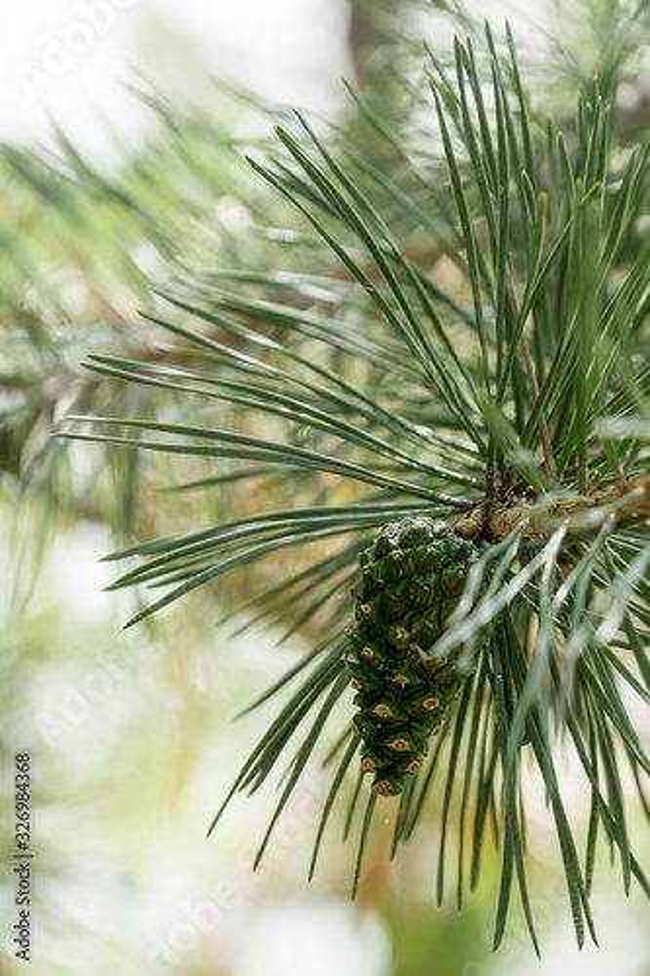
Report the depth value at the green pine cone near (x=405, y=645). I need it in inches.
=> Looks like 8.9 inches.
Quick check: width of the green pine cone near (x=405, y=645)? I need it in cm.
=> My estimate is 2.1 centimeters.
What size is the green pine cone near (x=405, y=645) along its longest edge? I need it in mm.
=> Looks like 44 millimeters.
